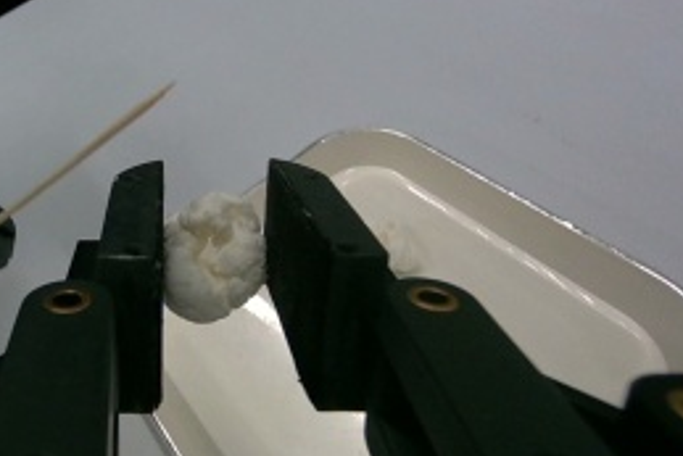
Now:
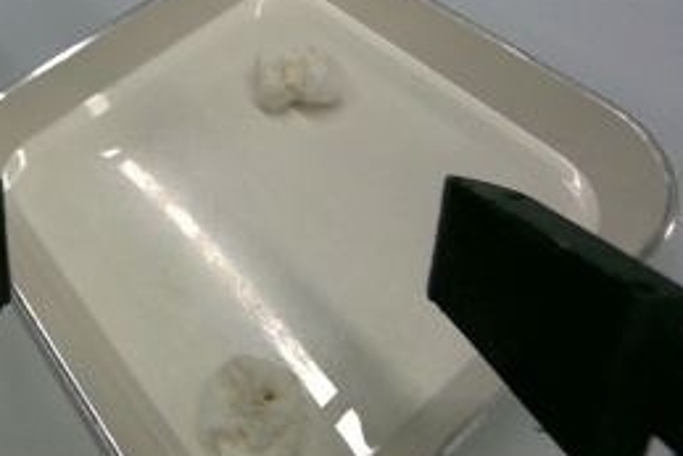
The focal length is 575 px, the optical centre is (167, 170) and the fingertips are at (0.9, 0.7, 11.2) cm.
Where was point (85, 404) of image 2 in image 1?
out of view
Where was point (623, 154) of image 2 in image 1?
[682, 319]
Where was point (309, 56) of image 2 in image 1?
[389, 231]
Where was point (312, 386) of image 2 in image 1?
out of view
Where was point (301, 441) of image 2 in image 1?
out of view
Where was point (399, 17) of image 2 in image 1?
[464, 192]
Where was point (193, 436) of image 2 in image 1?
out of view
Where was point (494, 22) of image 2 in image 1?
[553, 192]
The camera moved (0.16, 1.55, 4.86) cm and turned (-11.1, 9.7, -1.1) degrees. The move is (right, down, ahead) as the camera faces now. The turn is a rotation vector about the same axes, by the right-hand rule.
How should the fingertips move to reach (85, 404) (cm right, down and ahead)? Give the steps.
Match in image 1: out of view, so can't triangulate
Estimated depth ≈ 12.6 cm
Right of the camera = (x − centre x) × depth / focal length = (85 − 167) × 12.6 / 575 = -1.8 cm
Down from the camera = (y − centre y) × depth / focal length = (404 − 170) × 12.6 / 575 = 5.1 cm
Offset = (right, down, depth) − fingertips = (-1.8, 5.1, 12.6) − (0.9, 0.7, 11.2) = (-2.7, 4.4, 1.4) cm
Between the fingers? no
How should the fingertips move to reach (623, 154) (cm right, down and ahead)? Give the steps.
Match in image 1: (682, 319)
Lens distortion: small
With the camera's turn undone = (682, 319) rotated by (11.1, -9.7, 1.1) degrees = (516, 201)
Parallax in x = 516 − 623 = -107 px
Pixels from centre = 516 − 167 = 349 px
Depth = (focal length × move right − pixels from centre × move ahead) / parallax = (575 × 0.16 − 349 × 4.86) / (-107) = (92 − 1696.14) / (-107) = -1604.14 / (-107) = 15.0 cm
Right of the camera = (x − centre x) × depth / focal length = (623 − 167) × 15.0 / 575 = 11.9 cm
Down from the camera = (y − centre y) × depth / focal length = (154 − 170) × 15.0 / 575 = -0.4 cm
Offset = (right, down, depth) − fingertips = (11.9, -0.4, 15.0) − (0.9, 0.7, 11.2) = (11.0, -1.1, 3.8) cm
Between the fingers? no
